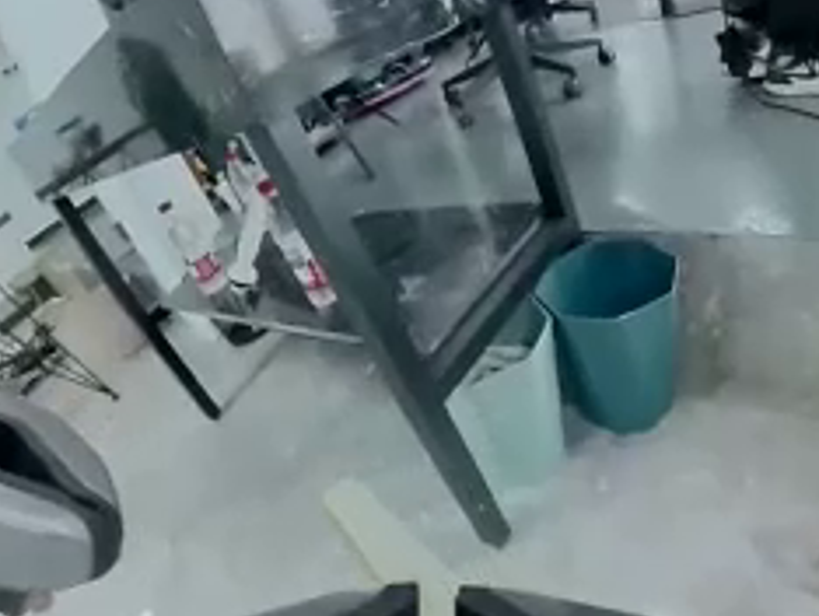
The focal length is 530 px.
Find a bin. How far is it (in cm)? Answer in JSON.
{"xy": [610, 299], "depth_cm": 92.4}
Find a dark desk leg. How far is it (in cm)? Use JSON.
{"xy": [75, 218], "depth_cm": 109.3}
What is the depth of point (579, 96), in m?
1.583
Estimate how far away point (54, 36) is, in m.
1.292
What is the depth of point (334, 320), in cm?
85.6
